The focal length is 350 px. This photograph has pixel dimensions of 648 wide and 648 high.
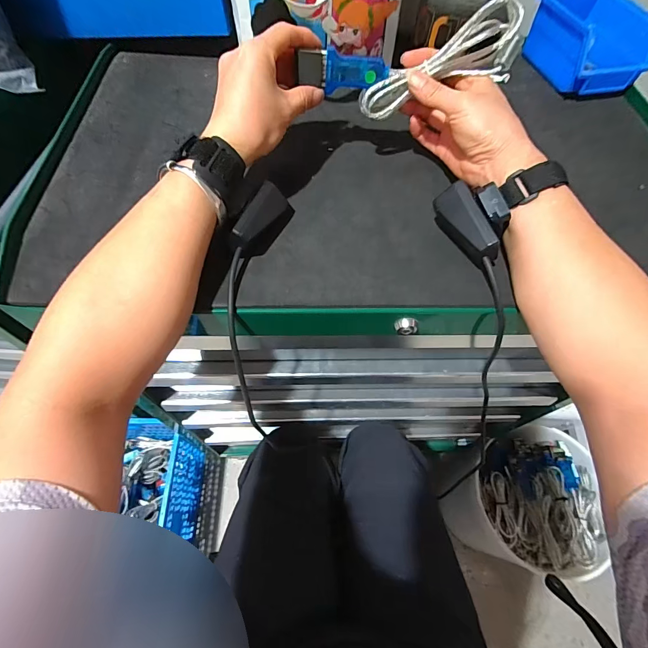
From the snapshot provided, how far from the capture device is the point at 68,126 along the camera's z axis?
0.386 m

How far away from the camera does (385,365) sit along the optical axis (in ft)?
1.432

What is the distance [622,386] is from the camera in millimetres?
231

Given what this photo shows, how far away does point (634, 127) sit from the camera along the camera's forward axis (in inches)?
16.79

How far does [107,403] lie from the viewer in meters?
0.233

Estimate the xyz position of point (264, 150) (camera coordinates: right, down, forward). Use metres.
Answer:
(-0.050, -0.144, 0.296)

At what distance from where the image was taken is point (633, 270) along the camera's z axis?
0.820 feet

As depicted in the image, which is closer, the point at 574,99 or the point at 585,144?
the point at 585,144

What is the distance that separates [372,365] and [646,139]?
41.9cm

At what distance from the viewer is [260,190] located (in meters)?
0.308

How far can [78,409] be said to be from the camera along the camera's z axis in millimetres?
215

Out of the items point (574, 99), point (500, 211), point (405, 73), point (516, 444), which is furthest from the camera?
point (516, 444)

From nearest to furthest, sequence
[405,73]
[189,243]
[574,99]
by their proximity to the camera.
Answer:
[189,243] < [405,73] < [574,99]

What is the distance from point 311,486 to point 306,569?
0.364 feet

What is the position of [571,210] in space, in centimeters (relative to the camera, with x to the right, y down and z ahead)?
(19.2, -8.8, 27.7)

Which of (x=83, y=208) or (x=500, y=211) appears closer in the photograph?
(x=500, y=211)

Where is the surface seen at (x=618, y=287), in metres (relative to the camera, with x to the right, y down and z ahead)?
(0.202, -0.025, 0.244)

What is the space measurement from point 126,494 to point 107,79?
893 mm

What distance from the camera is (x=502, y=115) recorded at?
298 mm

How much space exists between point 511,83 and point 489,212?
346 millimetres

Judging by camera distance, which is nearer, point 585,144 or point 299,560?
point 585,144

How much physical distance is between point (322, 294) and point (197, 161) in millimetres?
137

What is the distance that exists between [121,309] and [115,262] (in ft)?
0.112
